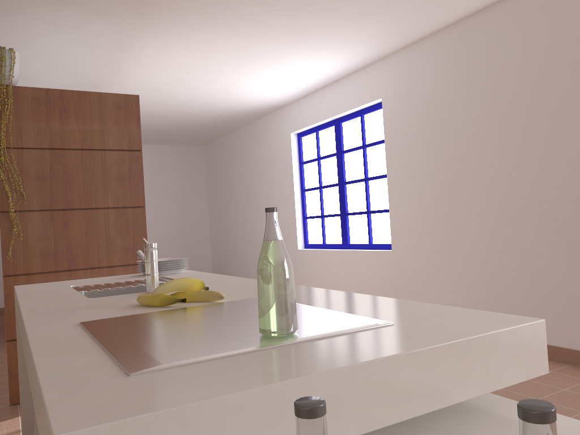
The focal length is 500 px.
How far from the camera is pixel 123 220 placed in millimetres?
3483

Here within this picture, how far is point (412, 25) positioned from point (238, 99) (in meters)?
2.47

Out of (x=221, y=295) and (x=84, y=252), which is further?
(x=84, y=252)

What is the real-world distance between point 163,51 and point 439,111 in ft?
7.58

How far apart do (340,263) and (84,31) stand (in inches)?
128

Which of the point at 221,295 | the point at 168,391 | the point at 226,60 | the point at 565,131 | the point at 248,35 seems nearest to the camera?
the point at 168,391

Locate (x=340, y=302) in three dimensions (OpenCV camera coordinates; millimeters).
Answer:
(127, 214, 1269)

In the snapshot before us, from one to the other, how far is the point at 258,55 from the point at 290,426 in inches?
161

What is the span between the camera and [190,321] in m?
1.10

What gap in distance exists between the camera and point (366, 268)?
198 inches

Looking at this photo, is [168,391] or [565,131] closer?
[168,391]

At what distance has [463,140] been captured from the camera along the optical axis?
3900 mm

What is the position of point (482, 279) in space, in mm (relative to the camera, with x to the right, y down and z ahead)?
(1457, 470, 3806)

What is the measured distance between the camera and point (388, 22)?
150 inches

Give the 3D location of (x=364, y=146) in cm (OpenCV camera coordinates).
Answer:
(76, -72, 511)

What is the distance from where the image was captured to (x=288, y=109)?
621 centimetres

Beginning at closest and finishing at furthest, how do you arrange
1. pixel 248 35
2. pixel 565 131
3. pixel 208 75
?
pixel 565 131
pixel 248 35
pixel 208 75

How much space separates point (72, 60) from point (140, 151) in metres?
1.28

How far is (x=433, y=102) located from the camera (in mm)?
4145

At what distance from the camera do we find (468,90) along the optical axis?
383 cm

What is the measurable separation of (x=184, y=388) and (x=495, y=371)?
52 centimetres

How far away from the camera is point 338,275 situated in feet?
17.9

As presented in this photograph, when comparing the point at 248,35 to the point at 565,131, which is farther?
the point at 248,35
